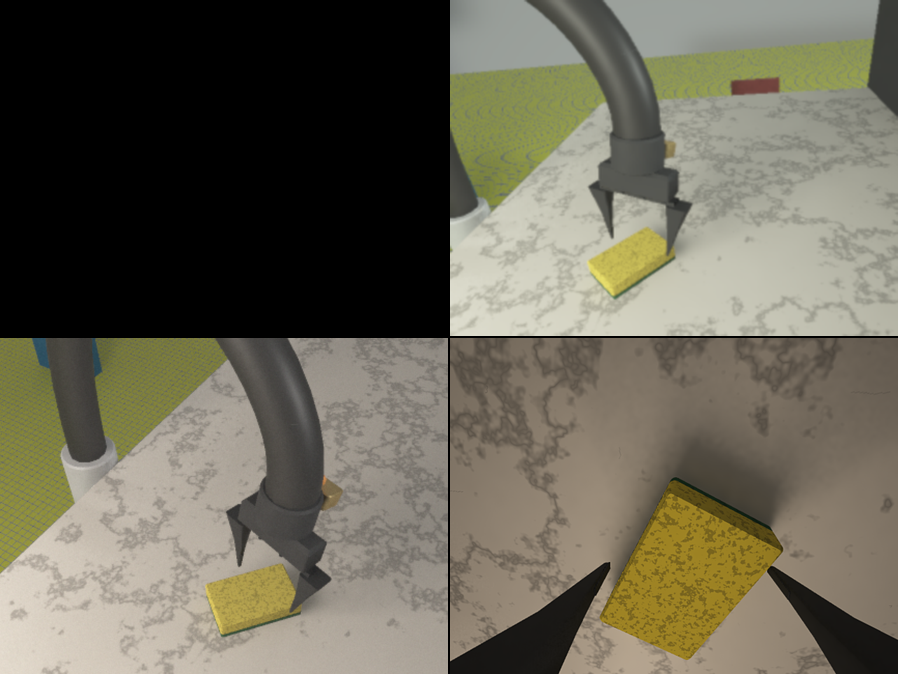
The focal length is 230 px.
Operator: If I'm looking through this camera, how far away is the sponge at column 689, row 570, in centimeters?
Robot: The distance between the lens and the sponge at column 689, row 570 is 13.1cm.
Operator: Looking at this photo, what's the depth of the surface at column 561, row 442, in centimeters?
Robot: The z-distance from the camera to the surface at column 561, row 442 is 13.8cm.
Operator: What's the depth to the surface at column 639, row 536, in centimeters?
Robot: Seen from the camera, the surface at column 639, row 536 lies at a depth of 15.6cm.
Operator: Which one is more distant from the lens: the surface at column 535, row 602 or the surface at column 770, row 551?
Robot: As for the surface at column 535, row 602 and the surface at column 770, row 551, the farther away is the surface at column 535, row 602.
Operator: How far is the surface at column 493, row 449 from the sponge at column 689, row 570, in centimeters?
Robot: The distance from the surface at column 493, row 449 to the sponge at column 689, row 570 is 14.4cm.
